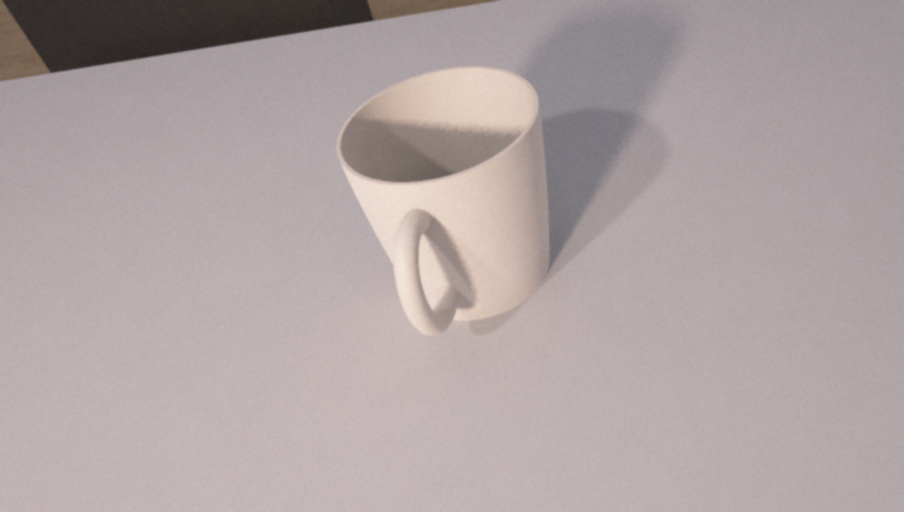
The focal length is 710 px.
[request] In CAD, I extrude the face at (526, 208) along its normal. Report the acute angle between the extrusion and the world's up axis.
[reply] 85 deg
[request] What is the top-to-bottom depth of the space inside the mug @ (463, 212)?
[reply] 3.3 in
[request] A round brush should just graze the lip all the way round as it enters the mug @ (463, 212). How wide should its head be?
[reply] 3.3 in
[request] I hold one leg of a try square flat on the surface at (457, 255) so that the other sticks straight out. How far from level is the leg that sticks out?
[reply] 5 deg
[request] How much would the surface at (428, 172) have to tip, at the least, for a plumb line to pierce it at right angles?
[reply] 84 deg
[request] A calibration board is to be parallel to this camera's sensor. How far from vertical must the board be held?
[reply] 41 deg
